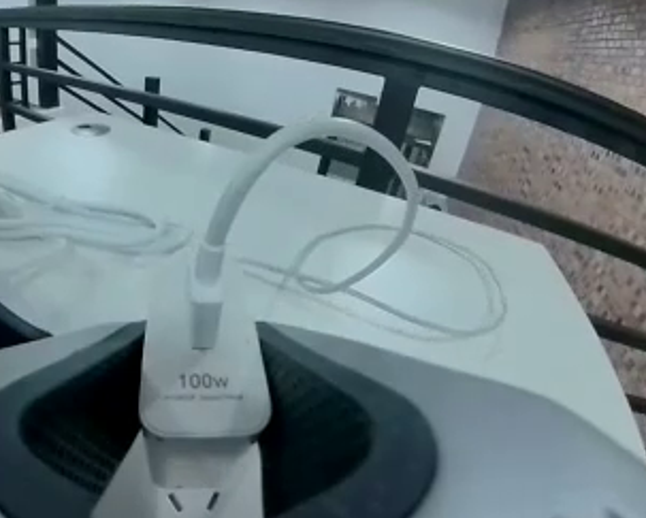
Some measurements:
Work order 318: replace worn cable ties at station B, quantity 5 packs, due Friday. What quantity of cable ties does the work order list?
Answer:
5 packs
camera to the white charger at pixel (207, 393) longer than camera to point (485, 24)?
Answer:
No.
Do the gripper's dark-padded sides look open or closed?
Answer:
Open, with a gap between them
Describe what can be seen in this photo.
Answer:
A white plug-in device with a white cable attached is in the foreground, between two dark, rounded pads. More pale cable lies on a white surface behind it. Beyond that are dark railings, a pale wall and a brown, brick-like area.
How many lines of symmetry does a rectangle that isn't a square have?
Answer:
A rectangle that isn't a square has two lines of symmetry.
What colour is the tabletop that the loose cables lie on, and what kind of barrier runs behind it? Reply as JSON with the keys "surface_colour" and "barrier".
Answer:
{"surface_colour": "white", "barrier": "dark railing"}
